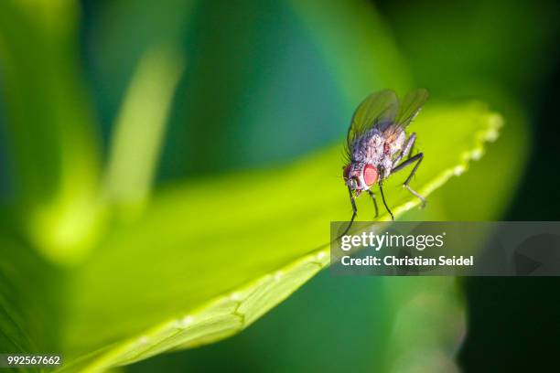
<question>Report the depth value at the green leaf at x=237, y=245. Report lengths in centimeters.</question>
<answer>4.3 centimetres</answer>
<question>camera to the fly distance pls
Report lengths in centimeters.</question>
<answer>5.0 centimetres</answer>
